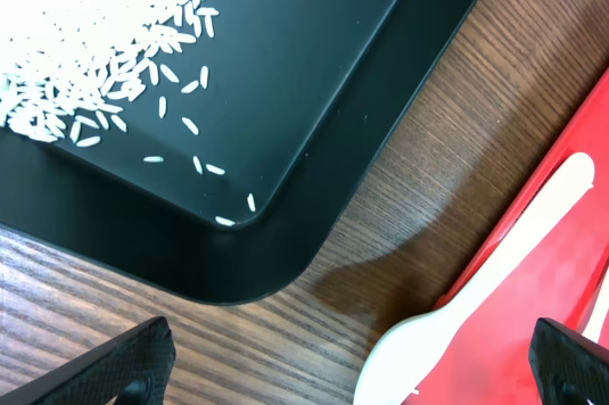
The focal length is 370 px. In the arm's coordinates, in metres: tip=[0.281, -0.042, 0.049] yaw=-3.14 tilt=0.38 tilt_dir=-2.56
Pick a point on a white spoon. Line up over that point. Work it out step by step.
White spoon: at (468, 307)
Spot straight below the gripper: (305, 251)
Gap right in the image: about 0.064 m
Gap up in the image: about -0.024 m
Image right, in the arm's axes = (cos(yaw), sin(yaw)) = (cos(-3.14), sin(-3.14)) = (-1.000, -0.002)
Image up, in the arm's axes = (-sin(yaw), cos(yaw)) = (0.002, -1.000)
Move = gap right * image right + gap up * image up = 0.064 * (-1.000, -0.002) + (-0.024) * (0.002, -1.000) = (-0.064, 0.024) m
Target = tip + move = (0.281, -0.042) + (-0.064, 0.024) = (0.217, -0.018) m
Distance to move = sqrt((-0.064)^2 + 0.024^2) = 0.068 m
Lined up to begin with (within 0.02 m)? 0.068 >= 0.02, so no
